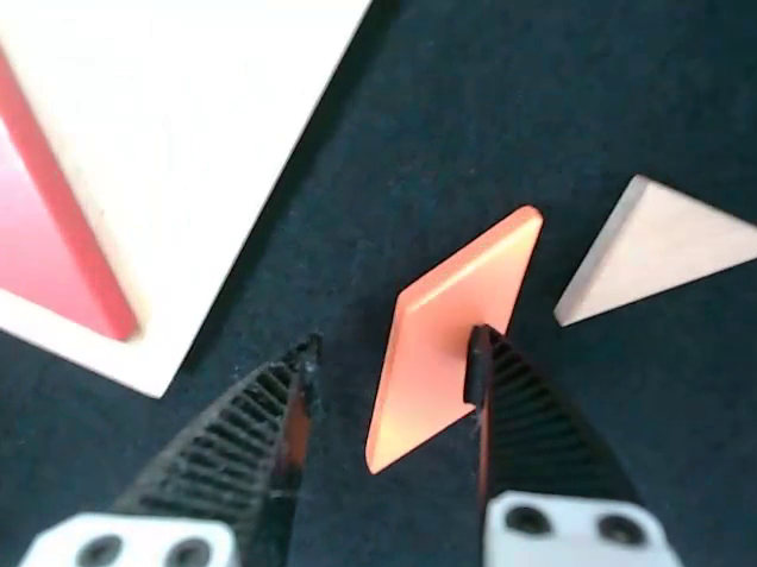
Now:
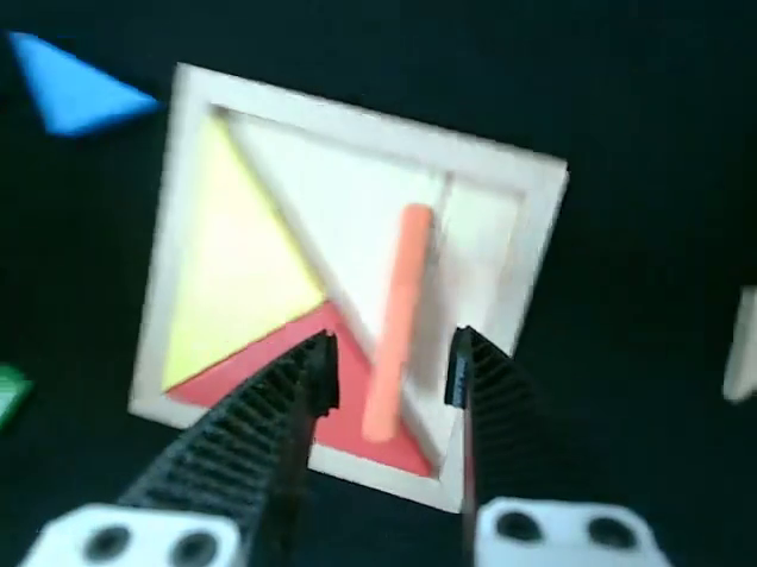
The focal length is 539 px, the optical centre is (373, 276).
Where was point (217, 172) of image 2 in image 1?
out of view
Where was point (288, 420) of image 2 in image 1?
on the gripper
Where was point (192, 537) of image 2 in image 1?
on the gripper
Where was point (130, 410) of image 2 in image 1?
out of view
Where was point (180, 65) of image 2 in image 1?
out of view
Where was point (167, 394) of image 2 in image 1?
out of view
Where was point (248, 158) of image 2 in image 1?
out of view
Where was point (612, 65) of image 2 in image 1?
out of view
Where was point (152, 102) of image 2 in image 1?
out of view
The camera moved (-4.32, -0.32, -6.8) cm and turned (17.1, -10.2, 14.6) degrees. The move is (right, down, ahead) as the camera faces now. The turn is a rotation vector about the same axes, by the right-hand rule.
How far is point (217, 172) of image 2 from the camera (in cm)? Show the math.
Match in image 1: out of view, so can't triangulate
Estimated depth ≈ 18.7 cm
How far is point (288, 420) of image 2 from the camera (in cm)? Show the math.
Match in image 1: it moves with the camera, so can't triangulate
Estimated depth ≈ 10.0 cm
